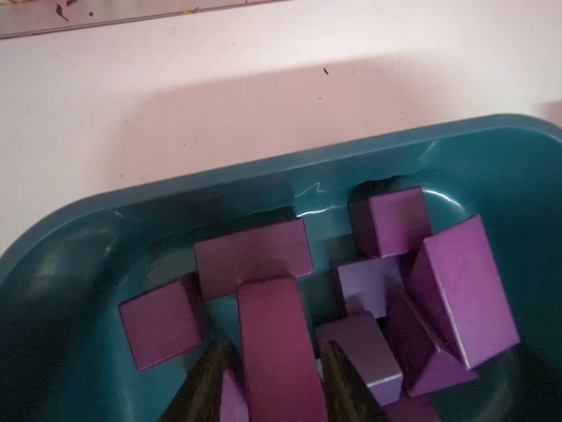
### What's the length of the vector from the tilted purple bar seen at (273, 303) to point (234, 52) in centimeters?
About 14.2 cm.

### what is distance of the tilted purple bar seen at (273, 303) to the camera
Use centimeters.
About 12.0 cm.

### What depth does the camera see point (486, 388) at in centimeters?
About 15.5 cm.

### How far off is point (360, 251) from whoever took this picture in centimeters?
About 15.3 cm.

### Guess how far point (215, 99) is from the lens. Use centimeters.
About 16.0 cm.

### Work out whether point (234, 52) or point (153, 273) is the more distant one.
Point (234, 52).

